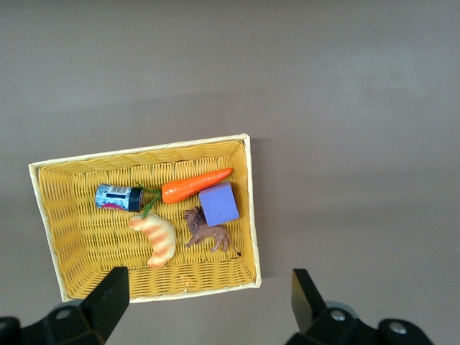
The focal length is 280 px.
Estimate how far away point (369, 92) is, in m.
0.525
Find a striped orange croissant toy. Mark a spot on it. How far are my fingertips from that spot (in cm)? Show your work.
Where the fingertips would meet: pixel (213, 274), depth: about 16.4 cm
Striped orange croissant toy: pixel (159, 230), depth: about 53.1 cm
Forward = object depth - fingertip depth = 53.1 - 16.4 = 36.7 cm
Right of the fingertips: about -12.8 cm
Down from the fingertips: about 4.9 cm
Total distance = sqrt(forward^2 + right^2 + down^2) = sqrt(36.7^2 + (-12.8)^2 + 4.9^2) = 39.2 cm
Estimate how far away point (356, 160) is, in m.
0.546
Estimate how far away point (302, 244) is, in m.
0.574
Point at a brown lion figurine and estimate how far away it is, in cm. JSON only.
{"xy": [200, 230], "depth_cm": 53.2}
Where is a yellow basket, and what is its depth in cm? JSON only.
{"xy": [91, 241], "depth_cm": 56.8}
